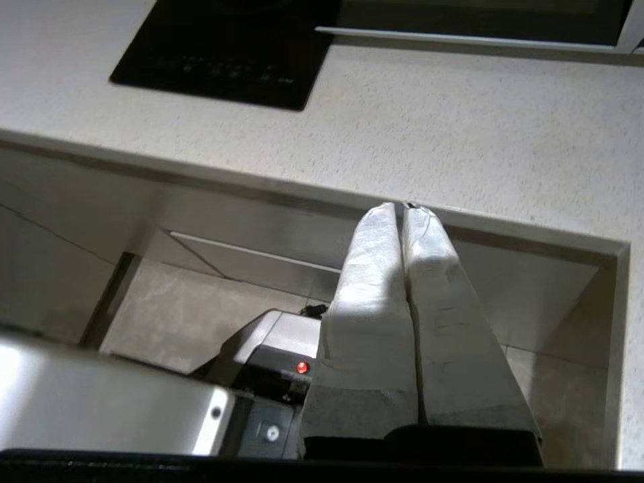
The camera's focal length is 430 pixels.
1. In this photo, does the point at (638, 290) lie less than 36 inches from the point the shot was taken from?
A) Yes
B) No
A
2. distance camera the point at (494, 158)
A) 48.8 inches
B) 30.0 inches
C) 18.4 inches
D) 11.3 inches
C
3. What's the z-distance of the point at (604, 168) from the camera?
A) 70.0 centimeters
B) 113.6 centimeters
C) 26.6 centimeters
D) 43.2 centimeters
D
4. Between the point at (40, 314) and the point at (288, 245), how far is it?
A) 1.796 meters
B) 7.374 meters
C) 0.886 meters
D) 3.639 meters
C
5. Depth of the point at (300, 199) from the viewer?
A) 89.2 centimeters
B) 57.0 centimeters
B
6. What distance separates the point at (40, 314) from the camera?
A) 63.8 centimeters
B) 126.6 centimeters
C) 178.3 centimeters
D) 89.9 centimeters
B
